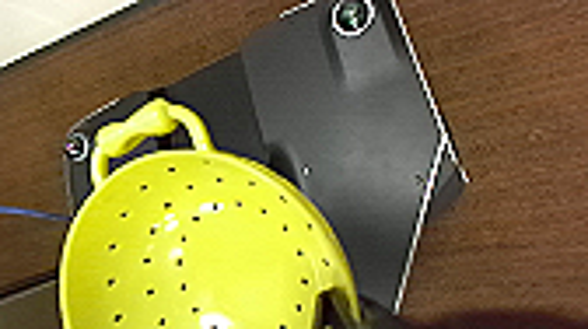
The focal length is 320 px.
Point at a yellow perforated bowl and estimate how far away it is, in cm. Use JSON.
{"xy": [201, 253], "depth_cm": 15.7}
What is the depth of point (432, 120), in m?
0.379
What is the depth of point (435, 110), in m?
0.381
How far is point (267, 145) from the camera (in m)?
0.457
